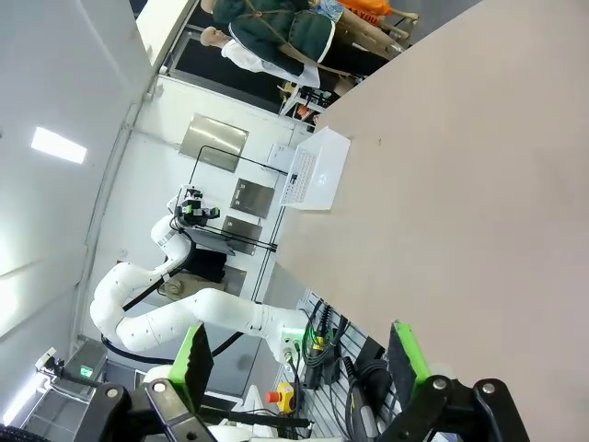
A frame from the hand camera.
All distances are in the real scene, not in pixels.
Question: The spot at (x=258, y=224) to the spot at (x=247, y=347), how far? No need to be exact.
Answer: That's roughly 1.6 m.

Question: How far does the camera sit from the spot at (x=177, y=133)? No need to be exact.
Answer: About 4.1 m.

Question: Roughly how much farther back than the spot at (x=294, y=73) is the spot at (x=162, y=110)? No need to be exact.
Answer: The gap is 1.8 m.

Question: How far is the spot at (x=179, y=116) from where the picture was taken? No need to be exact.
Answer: 4.1 m from the camera.

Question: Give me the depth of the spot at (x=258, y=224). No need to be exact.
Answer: 4.4 m.

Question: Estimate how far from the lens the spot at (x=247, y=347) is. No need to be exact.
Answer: It's about 4.1 m away.

